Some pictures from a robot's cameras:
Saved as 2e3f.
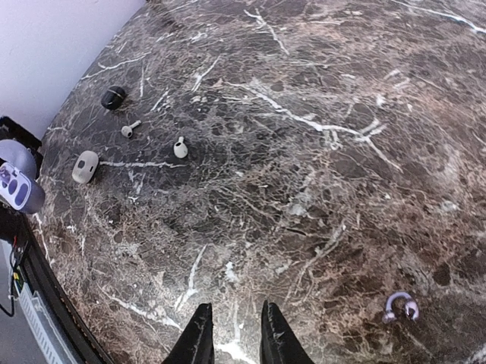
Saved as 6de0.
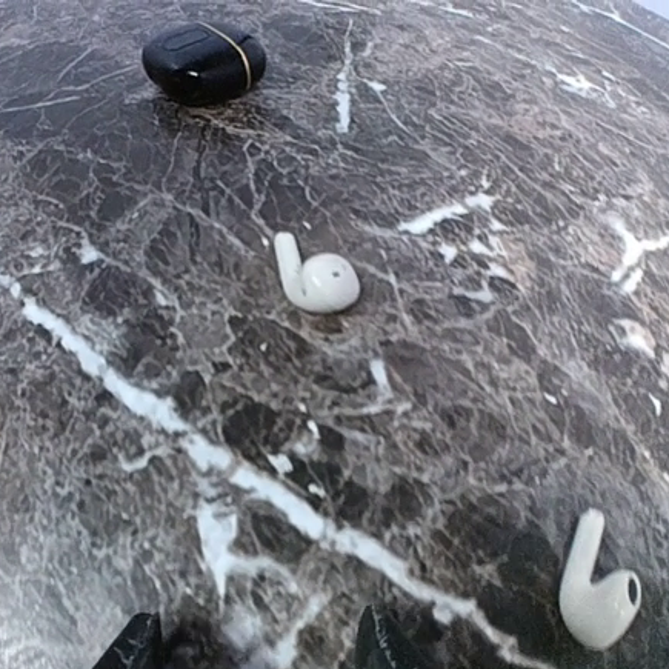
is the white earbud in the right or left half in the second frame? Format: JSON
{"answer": "right"}

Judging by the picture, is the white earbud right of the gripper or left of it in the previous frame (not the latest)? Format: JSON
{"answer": "left"}

